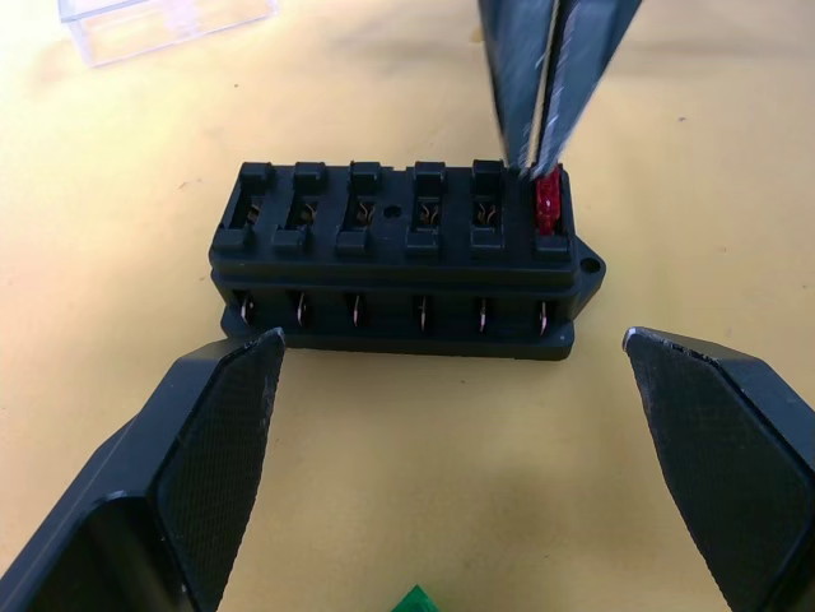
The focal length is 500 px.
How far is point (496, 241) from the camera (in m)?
0.114
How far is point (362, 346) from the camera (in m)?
0.134
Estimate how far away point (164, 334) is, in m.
0.146
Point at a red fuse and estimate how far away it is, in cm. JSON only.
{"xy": [546, 203], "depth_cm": 11.7}
